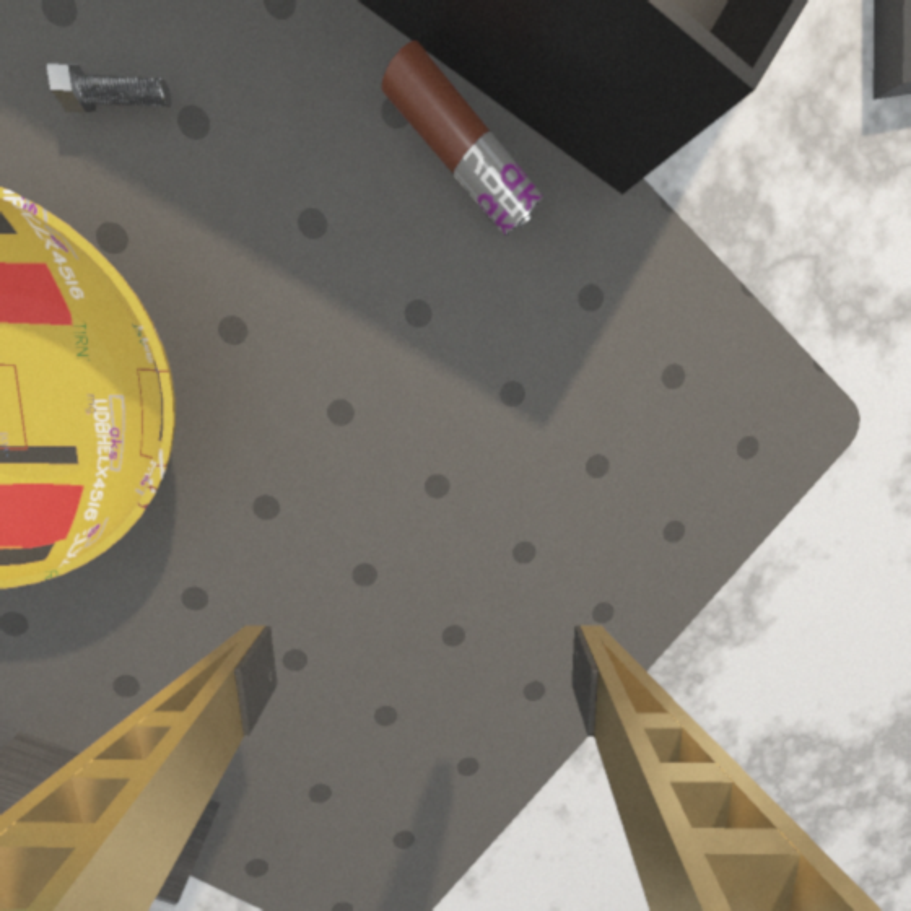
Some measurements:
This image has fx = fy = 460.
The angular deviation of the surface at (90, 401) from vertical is 90 deg.
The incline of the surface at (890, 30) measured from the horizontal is 90 deg.
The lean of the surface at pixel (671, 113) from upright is 0 deg.
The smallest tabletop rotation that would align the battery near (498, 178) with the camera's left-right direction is 46 deg.
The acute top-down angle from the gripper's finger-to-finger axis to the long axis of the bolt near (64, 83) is 0 deg.
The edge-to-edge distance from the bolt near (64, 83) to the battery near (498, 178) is 0.06 m.
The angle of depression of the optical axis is 77 deg.
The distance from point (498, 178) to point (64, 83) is 0.11 m.
